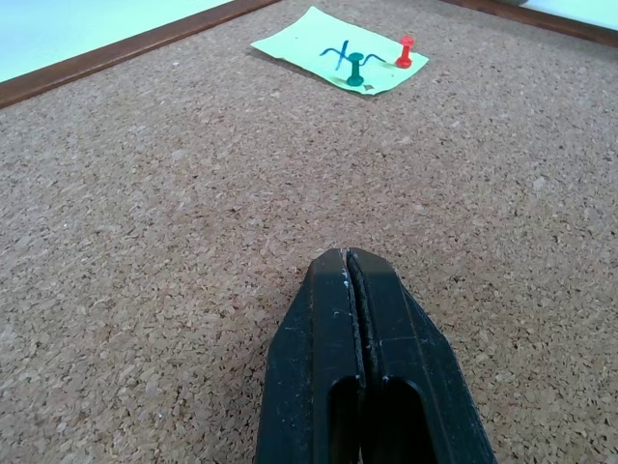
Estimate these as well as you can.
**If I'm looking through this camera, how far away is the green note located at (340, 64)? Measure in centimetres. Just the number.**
19

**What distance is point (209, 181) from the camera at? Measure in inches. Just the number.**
5

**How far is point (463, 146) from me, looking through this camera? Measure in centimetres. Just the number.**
15

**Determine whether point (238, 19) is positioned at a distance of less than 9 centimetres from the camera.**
No.

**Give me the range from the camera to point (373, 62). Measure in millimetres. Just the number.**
189

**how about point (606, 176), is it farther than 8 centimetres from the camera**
Yes.

